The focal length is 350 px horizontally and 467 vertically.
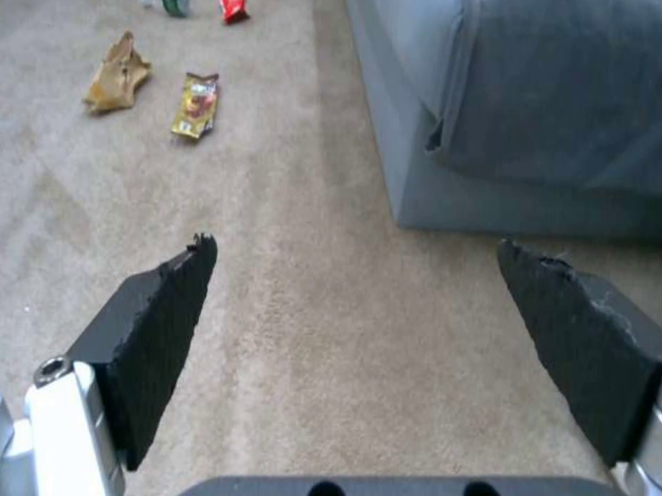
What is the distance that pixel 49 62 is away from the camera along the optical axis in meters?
0.840

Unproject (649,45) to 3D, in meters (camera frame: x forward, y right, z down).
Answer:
(0.399, 0.362, -0.173)

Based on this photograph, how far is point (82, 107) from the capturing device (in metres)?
0.742

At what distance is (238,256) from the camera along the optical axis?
536mm

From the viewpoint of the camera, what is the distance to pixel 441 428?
408 millimetres

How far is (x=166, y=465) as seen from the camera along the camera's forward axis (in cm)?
36.1

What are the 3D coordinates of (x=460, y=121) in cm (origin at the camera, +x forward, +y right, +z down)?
(41.6, 15.4, -11.3)

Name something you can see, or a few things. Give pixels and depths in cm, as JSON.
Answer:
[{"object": "scrap", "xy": [118, 73], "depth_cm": 75.4}]

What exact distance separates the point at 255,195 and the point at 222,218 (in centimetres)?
7.1

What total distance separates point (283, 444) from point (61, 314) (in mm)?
323

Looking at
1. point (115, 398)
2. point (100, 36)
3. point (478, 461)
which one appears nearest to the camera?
point (115, 398)

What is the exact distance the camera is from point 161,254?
52.5cm

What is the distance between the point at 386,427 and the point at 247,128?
543 millimetres

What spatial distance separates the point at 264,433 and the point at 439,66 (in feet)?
1.221

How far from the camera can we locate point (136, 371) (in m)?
0.069

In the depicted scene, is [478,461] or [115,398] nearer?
[115,398]

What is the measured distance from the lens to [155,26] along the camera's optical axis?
1.017m

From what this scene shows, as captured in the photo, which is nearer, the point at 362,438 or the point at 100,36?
the point at 362,438
